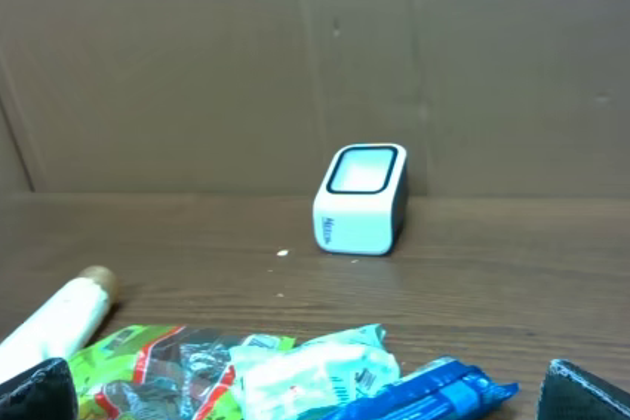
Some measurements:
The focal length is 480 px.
> If this photo were flipped horizontally, would the white tube at (x=60, y=327) appear on the right or left side of the gripper?
right
> Before grasping, the arm should get the white tube at (x=60, y=327) into the image centre. Should the camera yaw left or right?
left
